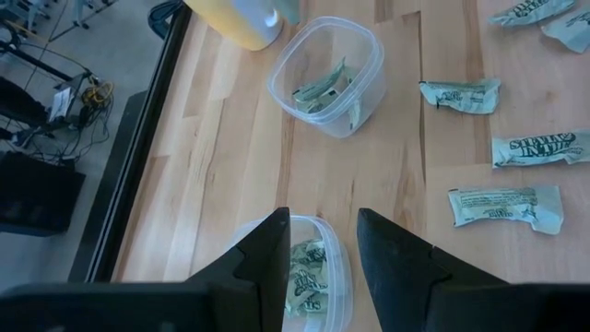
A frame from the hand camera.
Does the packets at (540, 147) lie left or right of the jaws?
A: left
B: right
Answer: B: right
